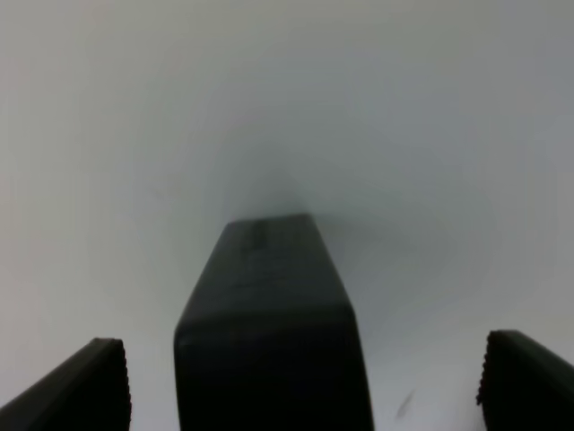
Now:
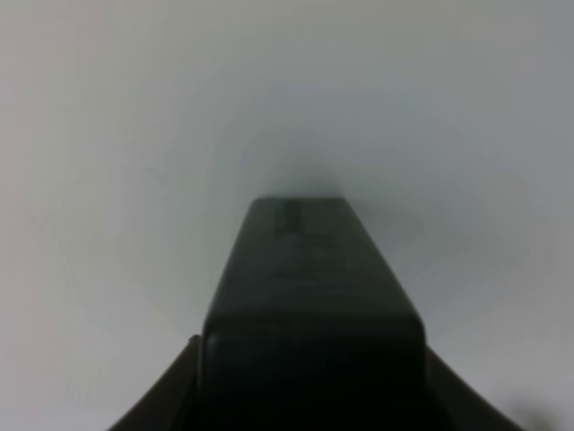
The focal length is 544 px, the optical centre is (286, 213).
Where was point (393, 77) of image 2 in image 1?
[363, 99]
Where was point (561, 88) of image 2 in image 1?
[514, 103]
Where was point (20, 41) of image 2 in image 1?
[28, 80]
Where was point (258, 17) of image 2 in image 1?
[241, 51]
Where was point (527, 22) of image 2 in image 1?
[480, 47]
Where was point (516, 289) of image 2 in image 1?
[485, 287]
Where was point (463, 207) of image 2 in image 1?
[432, 214]
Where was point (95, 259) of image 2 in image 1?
[100, 274]
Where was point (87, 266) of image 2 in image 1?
[92, 280]
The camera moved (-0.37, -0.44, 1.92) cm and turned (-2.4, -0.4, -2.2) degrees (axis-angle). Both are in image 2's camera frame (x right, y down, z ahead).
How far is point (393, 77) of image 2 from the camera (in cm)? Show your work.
Match in image 1: (363, 99)
Lens distortion: small
Without the rotation = (363, 99) rotated by (2.4, 0.4, 2.2) degrees = (372, 78)
Parallax in x = 372 − 393 = -21 px
Pixels from centre = 372 − 286 = 86 px
Depth = (focal length × move right − pixels from centre × move ahead) ÷ parallax = (544 × (-0.37) − 86 × 1.92) ÷ (-21) = (-201.28 − 165.12) ÷ (-21) = -366.4 ÷ (-21) = 17.4 cm
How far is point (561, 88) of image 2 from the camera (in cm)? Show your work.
Match in image 1: (514, 103)
Lens distortion: small
Without the rotation = (514, 103) rotated by (2.4, 0.4, 2.2) degrees = (525, 88)
Parallax in x = 525 − 561 = -36 px
Pixels from centre = 525 − 286 = 239 px
Depth = (focal length × move right − pixels from centre × move ahead) ÷ parallax = (544 × (-0.37) − 239 × 1.92) ÷ (-36) = (-201.28 − 458.88) ÷ (-36) = -660.16 ÷ (-36) = 18.3 cm
